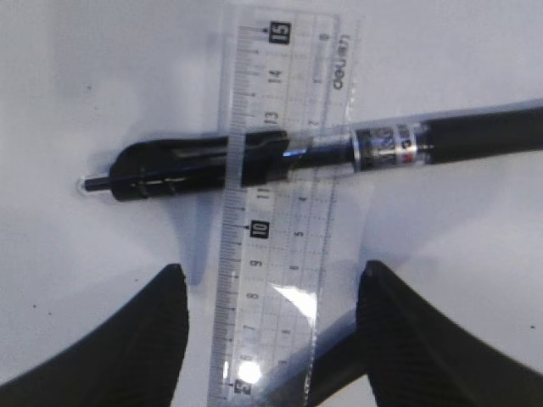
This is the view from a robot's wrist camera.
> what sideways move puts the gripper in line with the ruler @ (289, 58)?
Right: 0.6 cm.
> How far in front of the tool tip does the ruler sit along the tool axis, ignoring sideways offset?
1.0 cm.
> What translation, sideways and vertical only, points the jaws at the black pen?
Left: 2.9 cm / up: 3.2 cm.
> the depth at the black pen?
11.1 cm.
